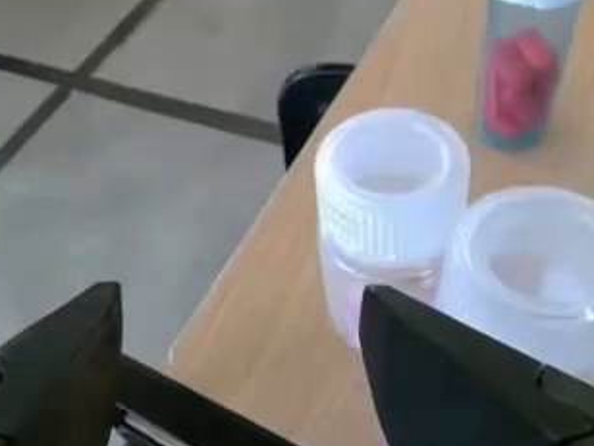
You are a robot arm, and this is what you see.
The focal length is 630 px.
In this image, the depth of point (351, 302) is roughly 0.16m.
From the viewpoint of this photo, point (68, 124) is 1.79m away.
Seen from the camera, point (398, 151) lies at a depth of 0.14m.
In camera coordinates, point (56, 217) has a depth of 1.57m.
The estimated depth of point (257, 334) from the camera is 0.18m.
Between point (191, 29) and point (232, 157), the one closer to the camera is point (232, 157).
